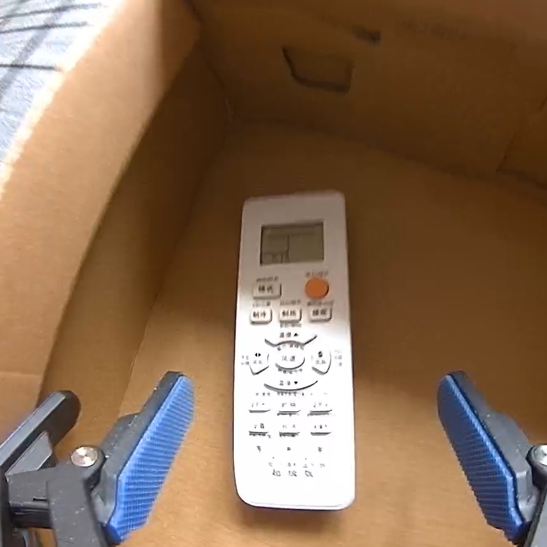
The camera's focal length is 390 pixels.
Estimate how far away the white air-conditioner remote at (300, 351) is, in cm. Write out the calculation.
True size ≈ 4.7 cm
Opposite edges: (235, 353), (350, 350)
Size in the image = √((350 - 235)² + (353 - 350)²) = 115 px
Depth = focal length × true size / size in the image = 390 × 4.7 / 115 = 15.9 cm
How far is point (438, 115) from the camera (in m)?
0.151
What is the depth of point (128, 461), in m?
0.072
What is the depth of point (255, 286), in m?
0.163
